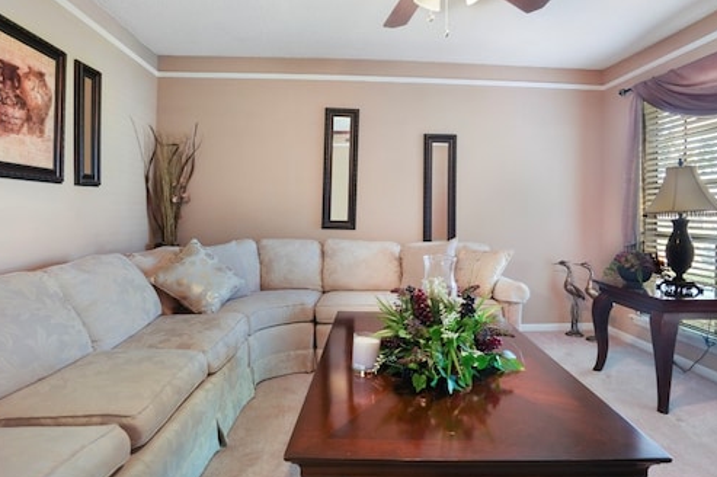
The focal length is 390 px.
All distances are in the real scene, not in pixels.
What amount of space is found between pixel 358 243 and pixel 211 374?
1832mm

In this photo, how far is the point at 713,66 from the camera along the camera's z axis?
251cm

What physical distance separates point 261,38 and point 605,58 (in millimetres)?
3153

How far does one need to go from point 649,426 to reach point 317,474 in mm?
2029

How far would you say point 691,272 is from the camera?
2.87 m

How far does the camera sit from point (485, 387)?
1.46m

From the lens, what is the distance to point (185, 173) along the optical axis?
376 centimetres

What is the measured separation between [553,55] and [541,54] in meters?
0.12

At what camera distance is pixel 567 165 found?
377 centimetres

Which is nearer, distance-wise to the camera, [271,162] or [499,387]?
[499,387]

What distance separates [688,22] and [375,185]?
9.09ft

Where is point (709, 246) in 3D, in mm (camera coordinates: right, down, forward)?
(2543, 52, 2701)

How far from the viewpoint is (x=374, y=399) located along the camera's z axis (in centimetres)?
137

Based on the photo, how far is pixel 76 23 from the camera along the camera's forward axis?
2556 mm

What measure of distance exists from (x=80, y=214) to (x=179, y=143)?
4.27ft

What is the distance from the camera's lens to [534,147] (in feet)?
12.3

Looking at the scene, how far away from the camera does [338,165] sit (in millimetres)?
3761

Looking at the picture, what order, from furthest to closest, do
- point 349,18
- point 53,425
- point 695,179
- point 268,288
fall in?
1. point 268,288
2. point 349,18
3. point 695,179
4. point 53,425

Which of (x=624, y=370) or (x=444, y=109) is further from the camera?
(x=444, y=109)

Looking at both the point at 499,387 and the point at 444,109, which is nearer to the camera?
the point at 499,387

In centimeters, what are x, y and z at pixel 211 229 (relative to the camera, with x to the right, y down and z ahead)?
(-140, -11, 382)

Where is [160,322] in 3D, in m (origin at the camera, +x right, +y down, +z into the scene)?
(-1.16, 0.48, 2.39)

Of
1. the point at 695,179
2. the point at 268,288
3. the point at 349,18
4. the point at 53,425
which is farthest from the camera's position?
the point at 268,288
